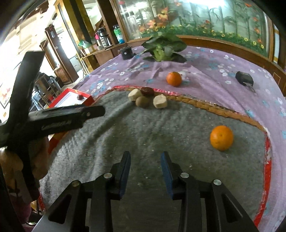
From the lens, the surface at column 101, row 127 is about 0.20 metres away.
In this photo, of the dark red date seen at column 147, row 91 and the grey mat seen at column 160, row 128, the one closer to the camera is the grey mat.
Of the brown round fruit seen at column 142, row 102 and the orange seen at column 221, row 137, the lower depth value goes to the orange.
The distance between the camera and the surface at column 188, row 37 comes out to 0.77 metres.
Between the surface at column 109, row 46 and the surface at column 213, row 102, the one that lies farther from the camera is the surface at column 109, row 46.
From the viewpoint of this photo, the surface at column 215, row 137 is 0.12 metres away.
